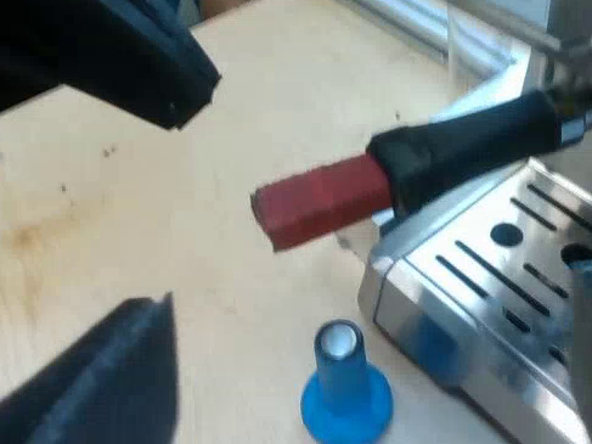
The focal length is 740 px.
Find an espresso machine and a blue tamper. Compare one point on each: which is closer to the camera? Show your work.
Espresso machine: at (578, 240), depth ≈ 41.9 cm
Blue tamper: at (345, 398), depth ≈ 38.0 cm
Compare the depths: 38.0 < 41.9
Closer to the camera: blue tamper
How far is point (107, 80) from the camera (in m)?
0.225
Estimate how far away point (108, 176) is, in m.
0.554
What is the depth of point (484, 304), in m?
0.391
